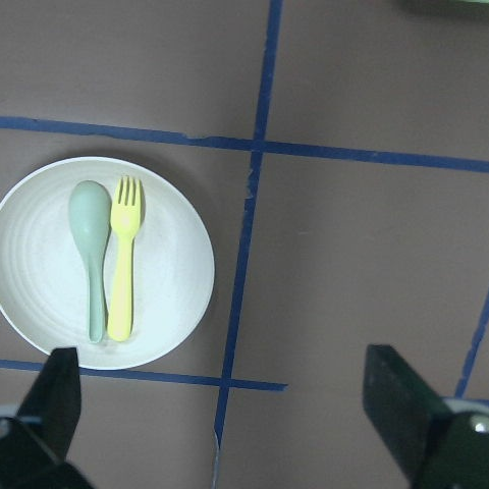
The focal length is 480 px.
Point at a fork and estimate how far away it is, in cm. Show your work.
Location: (123, 260)
Opposite edges: (116, 340), (131, 176)
Apparent size = sqrt((131 - 116)^2 + (340 - 176)^2) = 165 px
Actual size ≈ 15.6 cm
Distance = focal length * actual size / apparent size = 480 * 15.6 / 165 = 45.4 cm
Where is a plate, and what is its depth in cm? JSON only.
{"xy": [168, 275], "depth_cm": 44.4}
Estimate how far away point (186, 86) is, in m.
0.390
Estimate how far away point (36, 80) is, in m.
0.389
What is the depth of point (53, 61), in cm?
38.4
